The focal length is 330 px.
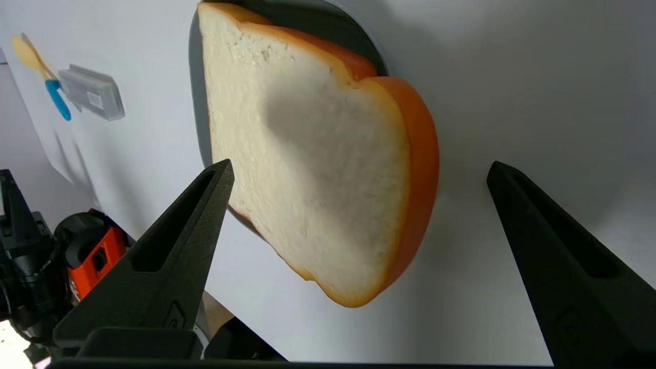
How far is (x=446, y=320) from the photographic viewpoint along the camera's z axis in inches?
6.49

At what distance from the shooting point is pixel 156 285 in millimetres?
74

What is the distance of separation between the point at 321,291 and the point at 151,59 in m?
0.225

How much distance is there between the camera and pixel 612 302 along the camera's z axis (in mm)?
71

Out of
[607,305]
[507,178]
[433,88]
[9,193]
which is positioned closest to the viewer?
[607,305]

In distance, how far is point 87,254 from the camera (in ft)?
1.749

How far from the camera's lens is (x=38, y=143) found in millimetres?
663

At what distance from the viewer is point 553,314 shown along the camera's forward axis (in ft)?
0.285

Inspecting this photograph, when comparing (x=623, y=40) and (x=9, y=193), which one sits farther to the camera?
(x=9, y=193)

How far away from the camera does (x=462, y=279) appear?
0.153 m

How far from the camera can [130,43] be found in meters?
0.278

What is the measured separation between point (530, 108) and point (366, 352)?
16.9 centimetres

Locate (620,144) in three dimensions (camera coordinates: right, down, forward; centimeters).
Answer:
(9.2, -1.4, 10.5)

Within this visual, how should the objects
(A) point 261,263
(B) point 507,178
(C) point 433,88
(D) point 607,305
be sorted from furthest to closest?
(A) point 261,263 → (C) point 433,88 → (B) point 507,178 → (D) point 607,305

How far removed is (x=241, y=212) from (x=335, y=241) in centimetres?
7.9

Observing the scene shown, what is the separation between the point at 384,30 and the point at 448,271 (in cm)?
11.2

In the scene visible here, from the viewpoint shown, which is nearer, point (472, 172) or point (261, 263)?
point (472, 172)

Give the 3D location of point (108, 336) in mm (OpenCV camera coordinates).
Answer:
(-41, 27, 61)

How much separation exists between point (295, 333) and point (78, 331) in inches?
8.38

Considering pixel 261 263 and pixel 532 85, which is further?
pixel 261 263

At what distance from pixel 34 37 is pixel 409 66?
534 millimetres

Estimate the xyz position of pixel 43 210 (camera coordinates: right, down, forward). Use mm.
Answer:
(-611, 46, 703)

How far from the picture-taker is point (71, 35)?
1.157 ft
